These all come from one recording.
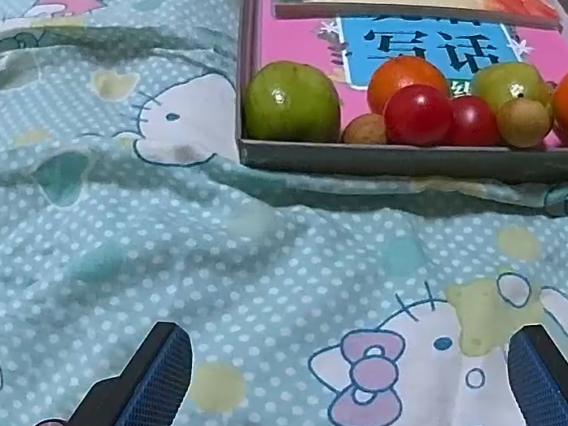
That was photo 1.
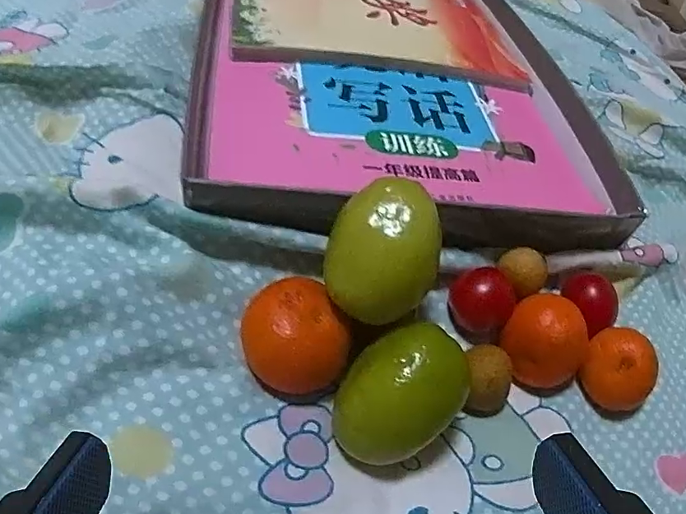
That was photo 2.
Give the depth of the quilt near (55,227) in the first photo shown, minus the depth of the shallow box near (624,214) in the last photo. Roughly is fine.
-3 cm
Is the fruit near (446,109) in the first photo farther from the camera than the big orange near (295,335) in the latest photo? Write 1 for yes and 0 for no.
1
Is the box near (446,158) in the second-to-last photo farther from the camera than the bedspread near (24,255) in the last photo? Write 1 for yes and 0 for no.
1
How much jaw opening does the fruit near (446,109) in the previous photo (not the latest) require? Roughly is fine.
3 cm
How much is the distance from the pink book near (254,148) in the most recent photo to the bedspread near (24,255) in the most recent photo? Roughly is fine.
12 cm
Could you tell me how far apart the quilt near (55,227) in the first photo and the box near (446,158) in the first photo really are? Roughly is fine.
17 cm
